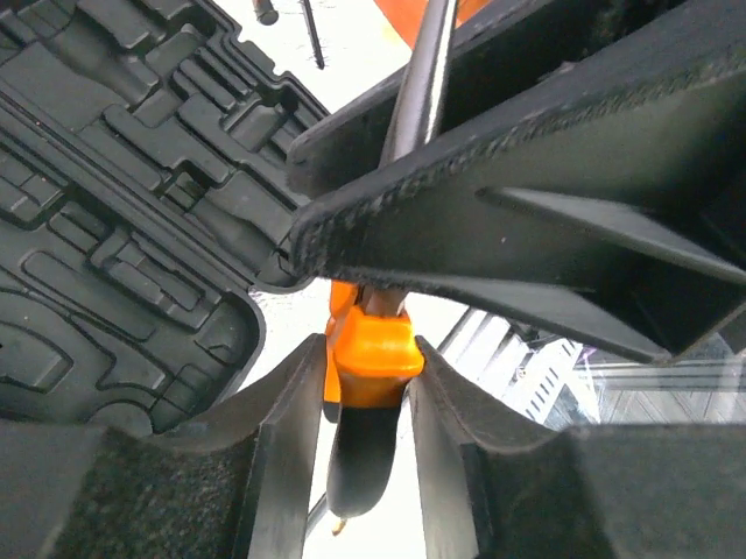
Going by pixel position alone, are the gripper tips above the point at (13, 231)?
No.
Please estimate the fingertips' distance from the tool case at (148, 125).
0.243 metres.
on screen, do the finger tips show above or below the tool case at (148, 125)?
Below.
